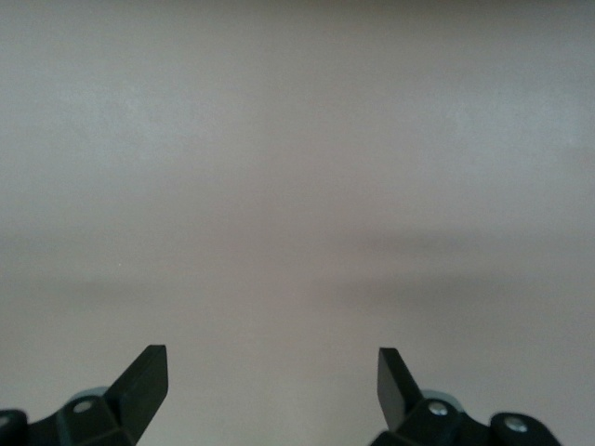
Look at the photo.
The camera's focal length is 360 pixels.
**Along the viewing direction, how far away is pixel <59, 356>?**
Around 59.1 centimetres.

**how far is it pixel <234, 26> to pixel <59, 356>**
~59.4 centimetres

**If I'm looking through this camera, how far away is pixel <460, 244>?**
That's 57.8 centimetres.

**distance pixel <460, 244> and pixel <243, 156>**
~37.2 centimetres

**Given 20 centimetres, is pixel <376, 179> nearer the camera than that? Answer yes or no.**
no

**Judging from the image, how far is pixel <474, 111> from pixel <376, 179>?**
About 18.0 centimetres apart.

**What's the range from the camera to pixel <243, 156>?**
54.5 centimetres.

